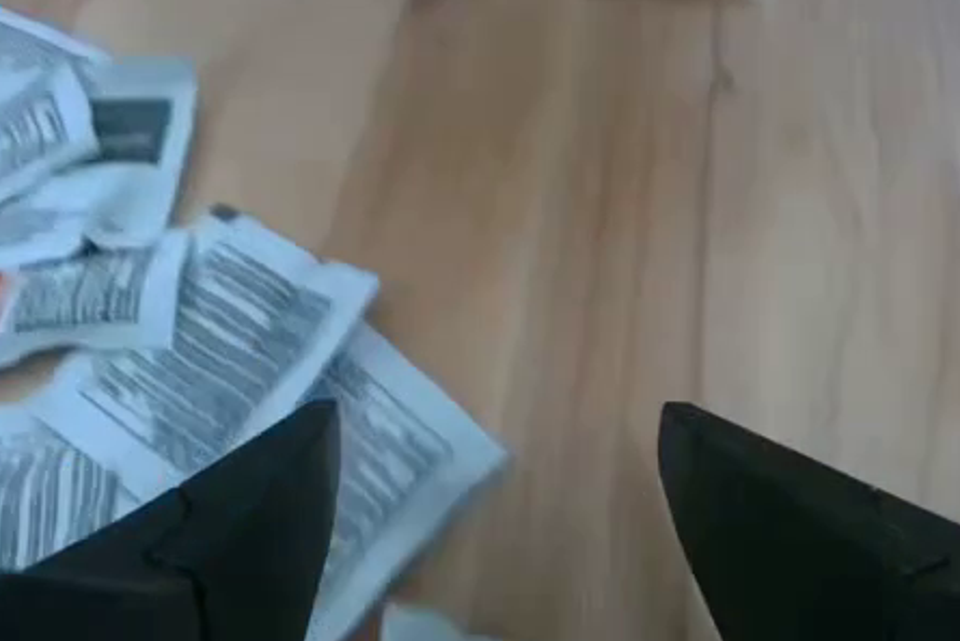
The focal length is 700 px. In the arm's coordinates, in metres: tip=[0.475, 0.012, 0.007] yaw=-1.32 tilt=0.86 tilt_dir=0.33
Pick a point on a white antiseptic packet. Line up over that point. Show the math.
White antiseptic packet: pixel (104, 201)
Going straight down, the gripper lands at: (502, 450)
Gap right in the image ~ -0.083 m
Gap up in the image ~ 0.056 m
Image right, in the arm's axes = (cos(yaw), sin(yaw)) = (cos(-1.32), sin(-1.32)) = (0.248, -0.969)
Image up, in the arm's axes = (-sin(yaw), cos(yaw)) = (0.969, 0.248)
Move = gap right * image right + gap up * image up = -0.083 * (0.248, -0.969) + 0.056 * (0.969, 0.248) = (0.034, 0.094) m
Target = tip + move = (0.475, 0.012) + (0.034, 0.094) = (0.509, 0.106) m
Distance to move = sqrt(0.034**2 + 0.094**2) = 0.100 m
Lined up to begin with (within 0.02 m)? 0.100 >= 0.02, so no
